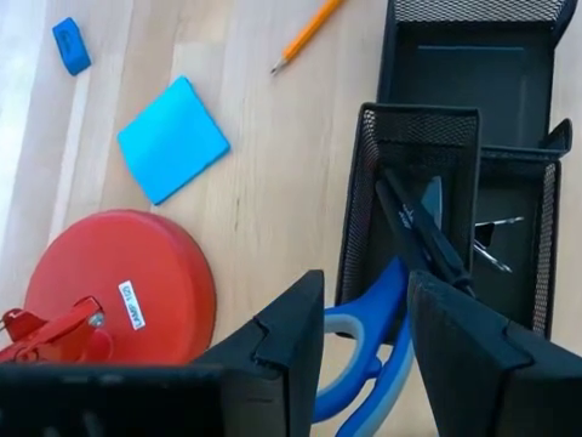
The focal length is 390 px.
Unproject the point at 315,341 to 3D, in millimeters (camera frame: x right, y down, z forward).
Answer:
(6, 27, 84)

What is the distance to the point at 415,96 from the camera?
269 mm

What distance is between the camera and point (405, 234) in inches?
7.34

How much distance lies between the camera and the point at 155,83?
341 mm

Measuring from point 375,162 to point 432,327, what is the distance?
0.521 feet

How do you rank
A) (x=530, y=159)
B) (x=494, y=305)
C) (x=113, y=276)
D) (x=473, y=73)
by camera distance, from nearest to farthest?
(x=530, y=159)
(x=494, y=305)
(x=473, y=73)
(x=113, y=276)

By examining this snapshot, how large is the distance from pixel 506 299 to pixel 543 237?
44 mm

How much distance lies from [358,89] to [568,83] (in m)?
0.139

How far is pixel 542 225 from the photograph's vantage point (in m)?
0.221

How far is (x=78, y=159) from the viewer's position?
0.353 meters

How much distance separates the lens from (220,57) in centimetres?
32.6

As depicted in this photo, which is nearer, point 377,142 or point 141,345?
point 377,142

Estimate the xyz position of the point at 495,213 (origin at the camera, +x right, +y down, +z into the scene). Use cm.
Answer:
(13.1, -0.3, 24.1)

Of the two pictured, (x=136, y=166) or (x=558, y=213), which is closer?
(x=558, y=213)

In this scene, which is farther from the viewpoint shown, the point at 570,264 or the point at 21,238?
the point at 21,238

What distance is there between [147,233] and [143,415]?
270mm

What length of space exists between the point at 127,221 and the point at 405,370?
0.767ft

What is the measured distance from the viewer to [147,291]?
0.919 ft

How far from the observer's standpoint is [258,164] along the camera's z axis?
300 mm

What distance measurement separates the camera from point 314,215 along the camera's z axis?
11.03 inches

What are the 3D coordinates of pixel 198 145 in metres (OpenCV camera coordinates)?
(-0.071, -0.057, 0.312)

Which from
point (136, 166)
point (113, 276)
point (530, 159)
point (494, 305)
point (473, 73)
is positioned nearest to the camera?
point (530, 159)

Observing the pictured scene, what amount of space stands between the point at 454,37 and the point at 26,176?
37.4 cm
